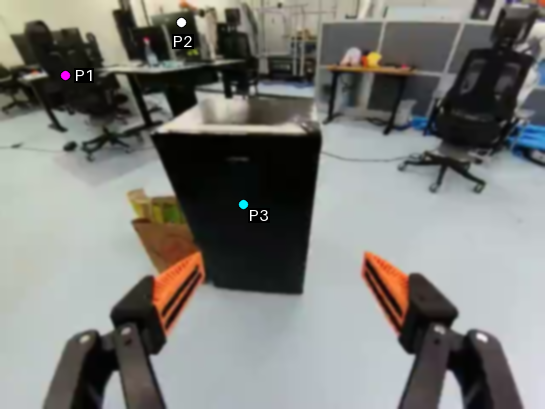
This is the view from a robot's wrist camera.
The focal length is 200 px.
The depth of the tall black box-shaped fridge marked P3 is 2.2 feet.
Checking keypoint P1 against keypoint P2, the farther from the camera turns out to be keypoint P2.
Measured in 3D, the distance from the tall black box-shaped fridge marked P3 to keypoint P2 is 8.4 feet.
